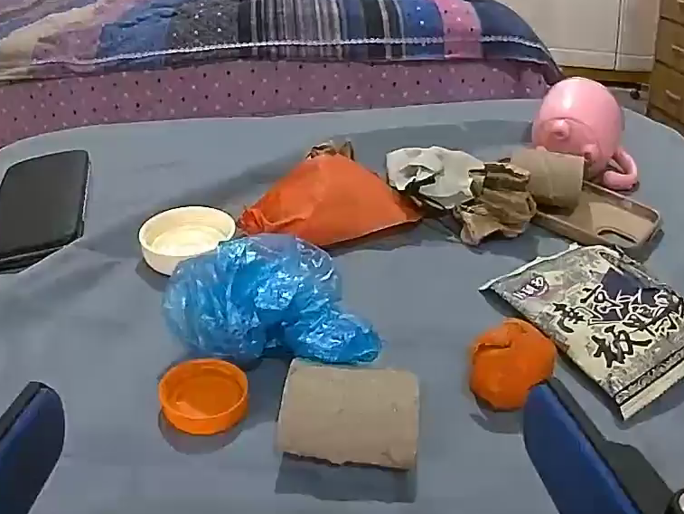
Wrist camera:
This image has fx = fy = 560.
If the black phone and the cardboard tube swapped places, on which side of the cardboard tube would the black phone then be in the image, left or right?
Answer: right
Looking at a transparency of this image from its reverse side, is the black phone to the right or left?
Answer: right
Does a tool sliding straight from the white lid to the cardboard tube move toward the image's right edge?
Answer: yes
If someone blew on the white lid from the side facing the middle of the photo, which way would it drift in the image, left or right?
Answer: left
